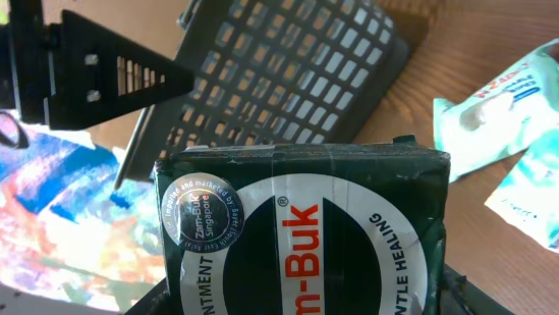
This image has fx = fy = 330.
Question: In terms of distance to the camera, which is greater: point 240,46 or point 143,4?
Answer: point 143,4

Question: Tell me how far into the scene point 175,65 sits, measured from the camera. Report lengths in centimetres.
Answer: approx. 22.6 cm

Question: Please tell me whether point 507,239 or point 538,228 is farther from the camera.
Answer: point 507,239

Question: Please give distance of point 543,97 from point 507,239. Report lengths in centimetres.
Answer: approx. 10.8 cm

